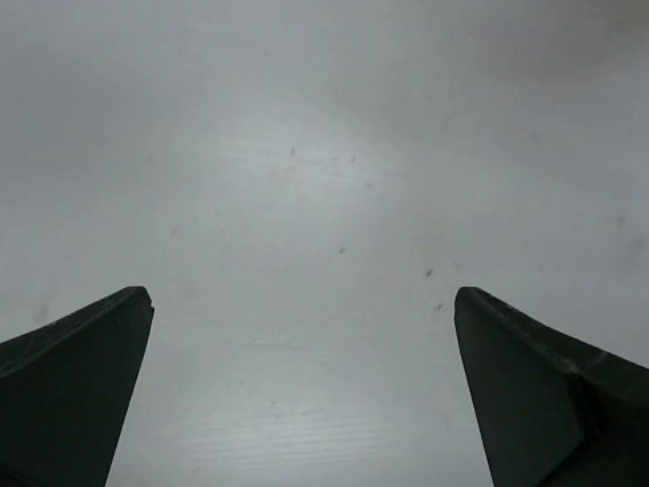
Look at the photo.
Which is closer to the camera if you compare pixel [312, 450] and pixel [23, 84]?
Pixel [23, 84]
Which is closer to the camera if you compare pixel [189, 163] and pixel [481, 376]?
Pixel [481, 376]
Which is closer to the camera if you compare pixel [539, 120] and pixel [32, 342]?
Pixel [32, 342]
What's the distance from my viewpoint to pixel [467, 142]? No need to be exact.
15 inches
